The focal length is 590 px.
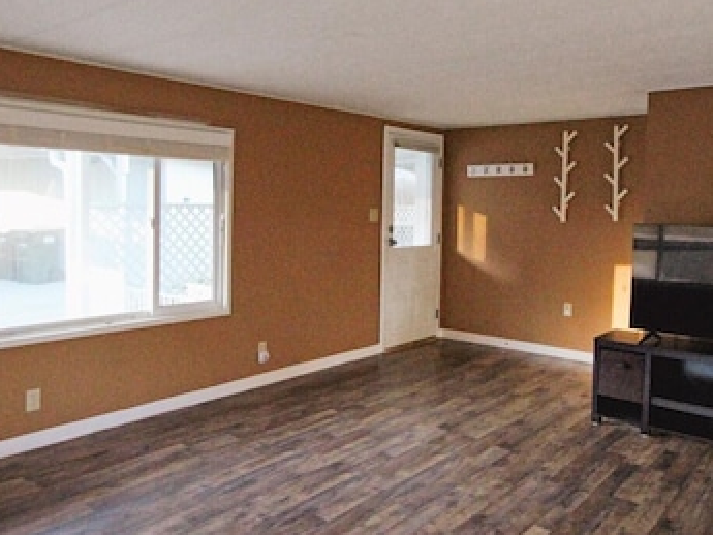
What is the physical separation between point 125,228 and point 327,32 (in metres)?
2.01

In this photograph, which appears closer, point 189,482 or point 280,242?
point 189,482

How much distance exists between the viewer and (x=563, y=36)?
2.75 metres

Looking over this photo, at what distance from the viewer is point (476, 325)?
6.22 metres

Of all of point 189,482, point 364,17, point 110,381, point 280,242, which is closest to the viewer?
point 364,17

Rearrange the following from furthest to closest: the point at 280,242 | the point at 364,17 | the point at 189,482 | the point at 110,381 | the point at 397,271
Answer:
1. the point at 397,271
2. the point at 280,242
3. the point at 110,381
4. the point at 189,482
5. the point at 364,17

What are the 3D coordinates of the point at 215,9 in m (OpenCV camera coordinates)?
(-0.61, -1.14, 2.55)

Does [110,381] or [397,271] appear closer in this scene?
[110,381]

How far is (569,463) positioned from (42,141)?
3493 mm

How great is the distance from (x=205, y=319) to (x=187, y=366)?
1.14 feet

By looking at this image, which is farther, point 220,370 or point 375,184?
point 375,184

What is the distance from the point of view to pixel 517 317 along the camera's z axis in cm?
588

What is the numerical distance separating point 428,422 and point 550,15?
8.61 feet

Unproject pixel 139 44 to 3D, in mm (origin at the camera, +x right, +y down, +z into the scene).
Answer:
(-1172, -1220, 3184)

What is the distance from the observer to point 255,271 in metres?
4.62

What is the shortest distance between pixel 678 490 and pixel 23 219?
12.7 ft

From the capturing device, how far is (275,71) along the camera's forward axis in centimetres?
374

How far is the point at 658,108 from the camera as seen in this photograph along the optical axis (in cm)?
395

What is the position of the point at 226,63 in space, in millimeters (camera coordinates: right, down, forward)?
(-785, -1253, 3547)

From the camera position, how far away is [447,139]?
20.5ft

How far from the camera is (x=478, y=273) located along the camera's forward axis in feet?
20.2

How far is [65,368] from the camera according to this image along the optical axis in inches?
144

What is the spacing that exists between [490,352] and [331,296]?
176 centimetres
